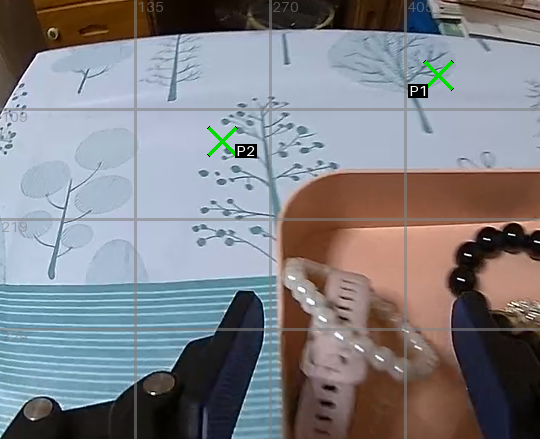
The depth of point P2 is 25.8 cm.
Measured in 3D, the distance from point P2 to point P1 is 16.7 cm.
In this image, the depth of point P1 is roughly 28.8 cm.
